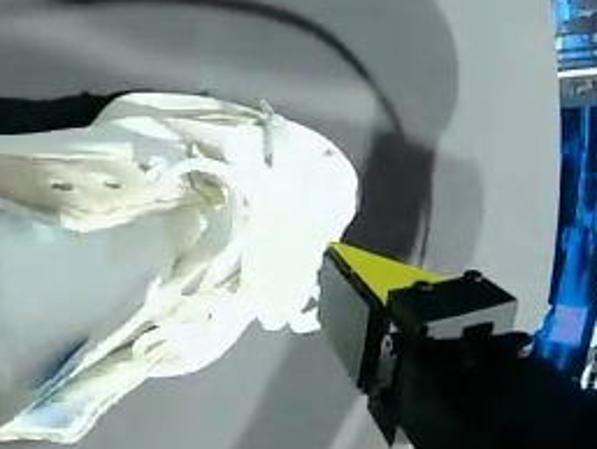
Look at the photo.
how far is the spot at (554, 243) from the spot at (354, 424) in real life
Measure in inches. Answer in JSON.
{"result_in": 21.4}

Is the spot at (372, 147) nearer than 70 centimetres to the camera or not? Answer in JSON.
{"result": true}

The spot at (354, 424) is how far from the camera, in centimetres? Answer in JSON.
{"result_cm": 38.8}

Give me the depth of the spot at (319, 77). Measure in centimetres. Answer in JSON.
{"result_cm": 28.9}

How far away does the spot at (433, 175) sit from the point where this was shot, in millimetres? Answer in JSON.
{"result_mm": 406}

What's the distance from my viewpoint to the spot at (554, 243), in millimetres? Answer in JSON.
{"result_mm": 762}

